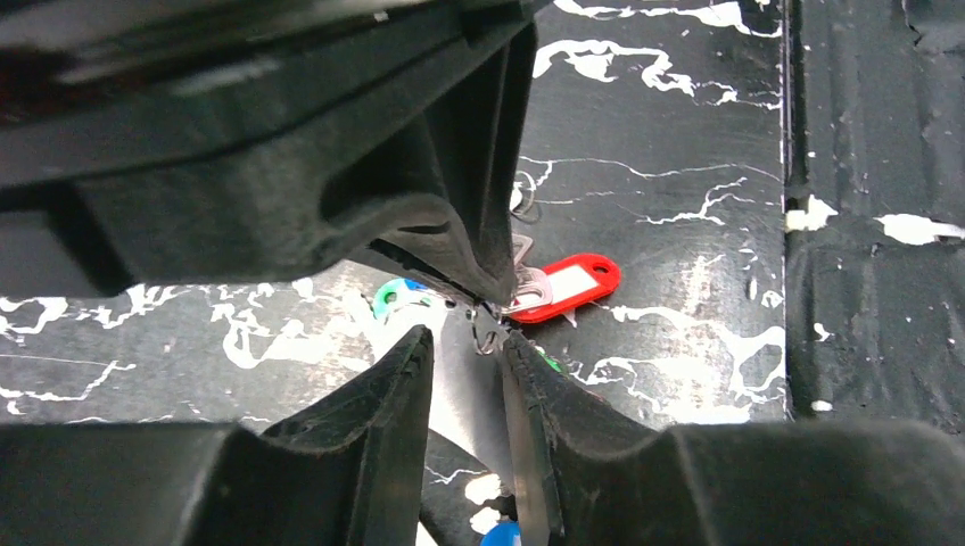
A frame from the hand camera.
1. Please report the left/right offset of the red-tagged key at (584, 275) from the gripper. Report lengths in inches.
Best guess: 1.7 in to the right.
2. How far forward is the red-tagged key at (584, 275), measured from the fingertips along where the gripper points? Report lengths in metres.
0.035 m more.
